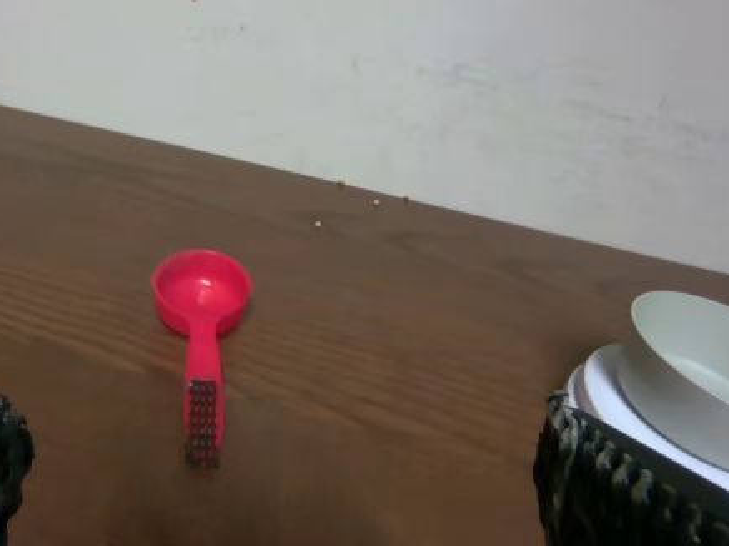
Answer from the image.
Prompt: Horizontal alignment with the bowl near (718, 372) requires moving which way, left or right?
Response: right

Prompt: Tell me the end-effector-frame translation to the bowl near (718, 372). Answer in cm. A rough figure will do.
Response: right by 28cm, down by 16cm, forward by 21cm

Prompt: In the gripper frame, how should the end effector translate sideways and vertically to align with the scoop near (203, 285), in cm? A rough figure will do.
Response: left by 6cm, down by 12cm

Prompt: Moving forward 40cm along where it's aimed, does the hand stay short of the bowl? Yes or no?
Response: no

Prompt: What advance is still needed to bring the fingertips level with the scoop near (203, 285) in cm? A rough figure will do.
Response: about 26cm

